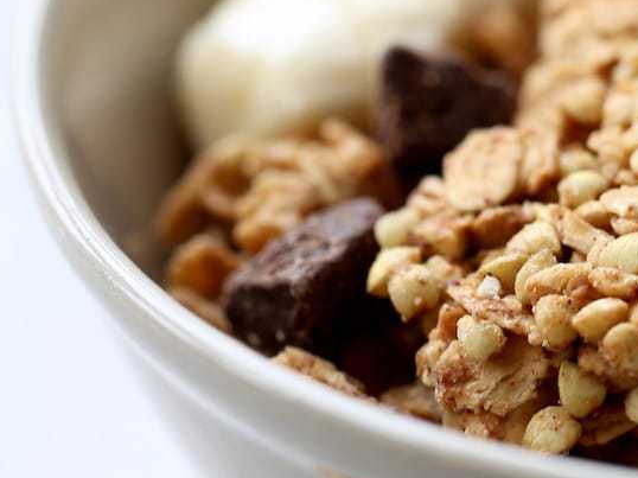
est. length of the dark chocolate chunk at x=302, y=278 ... 0.7 in
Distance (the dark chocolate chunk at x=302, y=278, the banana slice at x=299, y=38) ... 1.8 in
